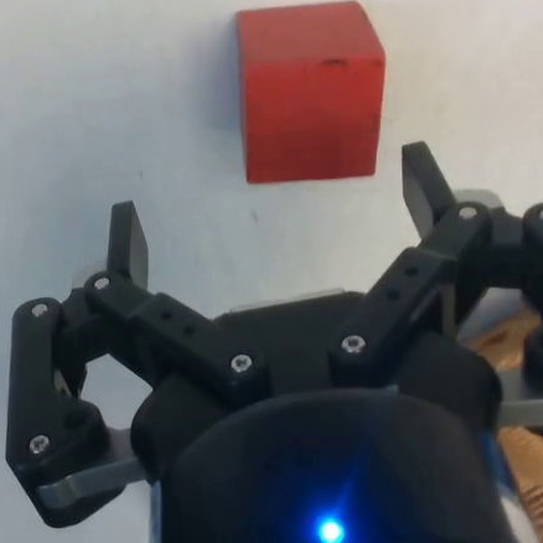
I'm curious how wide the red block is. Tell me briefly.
About 48 millimetres.
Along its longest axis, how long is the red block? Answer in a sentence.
It comes to about 69 millimetres.
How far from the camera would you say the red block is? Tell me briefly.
About 258 millimetres.
